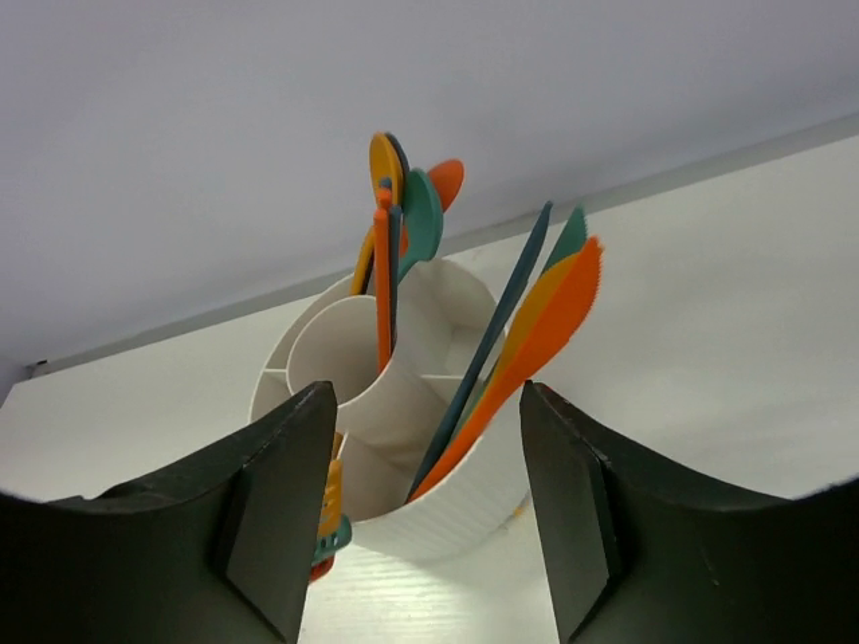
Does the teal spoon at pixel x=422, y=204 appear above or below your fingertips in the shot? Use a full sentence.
In the shot, the teal spoon at pixel x=422, y=204 is above the fingertips.
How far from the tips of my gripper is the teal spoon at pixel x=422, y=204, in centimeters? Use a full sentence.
The gap from the gripper tips to the teal spoon at pixel x=422, y=204 is around 11.6 cm.
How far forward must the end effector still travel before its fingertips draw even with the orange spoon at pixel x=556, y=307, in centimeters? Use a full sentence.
The gripper's remaining advance to be level with the orange spoon at pixel x=556, y=307 is 4.2 cm.
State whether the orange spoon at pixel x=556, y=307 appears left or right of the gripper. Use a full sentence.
Relative to the gripper, the orange spoon at pixel x=556, y=307 is on the right.
